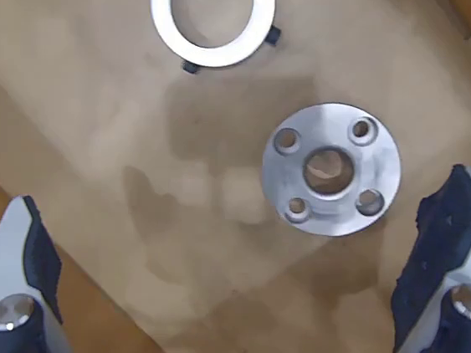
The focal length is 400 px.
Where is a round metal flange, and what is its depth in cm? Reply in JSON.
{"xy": [330, 163], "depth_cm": 17.2}
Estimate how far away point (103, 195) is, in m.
0.20
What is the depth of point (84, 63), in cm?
18.8
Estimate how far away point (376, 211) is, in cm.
16.6
